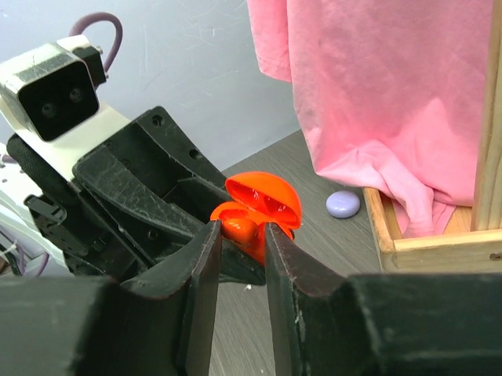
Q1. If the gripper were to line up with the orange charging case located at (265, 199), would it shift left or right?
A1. right

